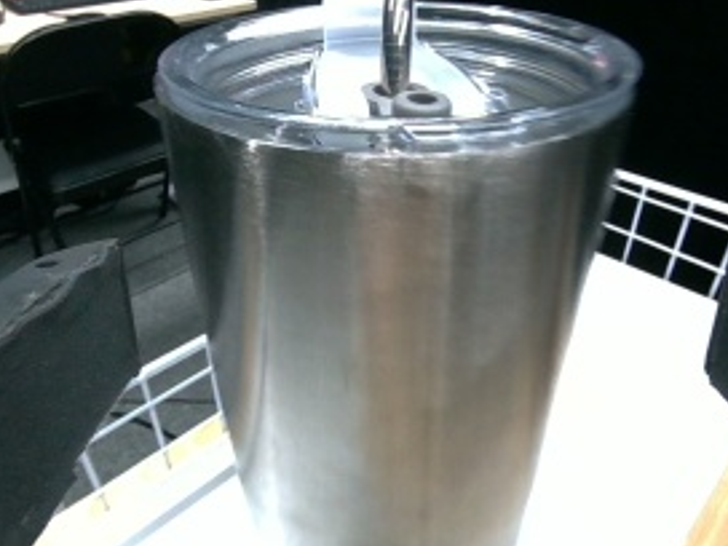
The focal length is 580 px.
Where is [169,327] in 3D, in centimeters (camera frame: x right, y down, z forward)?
(-53.4, 15.2, 161.9)

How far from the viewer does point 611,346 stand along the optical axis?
0.918ft

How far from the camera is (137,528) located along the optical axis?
8.02 inches

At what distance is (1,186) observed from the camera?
165.6cm

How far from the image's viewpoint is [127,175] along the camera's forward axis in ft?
4.822

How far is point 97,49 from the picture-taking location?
1272 millimetres

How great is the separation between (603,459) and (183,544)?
6.33 inches

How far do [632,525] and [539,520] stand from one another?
0.033m

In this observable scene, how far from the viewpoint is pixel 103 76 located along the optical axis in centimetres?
131.0

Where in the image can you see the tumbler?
(389,354)

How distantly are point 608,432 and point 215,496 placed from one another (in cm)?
15.9

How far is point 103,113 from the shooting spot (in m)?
1.706

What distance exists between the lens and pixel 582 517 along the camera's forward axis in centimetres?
20.6

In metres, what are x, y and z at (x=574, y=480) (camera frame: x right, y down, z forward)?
(0.081, 0.079, 0.219)

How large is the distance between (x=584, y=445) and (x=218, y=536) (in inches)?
5.71
